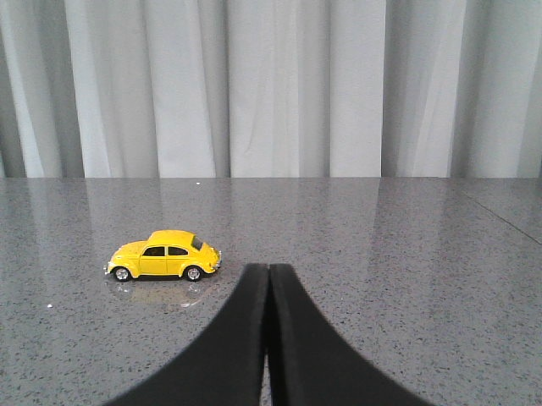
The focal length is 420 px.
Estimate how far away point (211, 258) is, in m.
0.415
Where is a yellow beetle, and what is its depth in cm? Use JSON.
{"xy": [172, 251], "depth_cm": 40.3}
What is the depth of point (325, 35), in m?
0.713
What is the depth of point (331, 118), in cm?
74.5
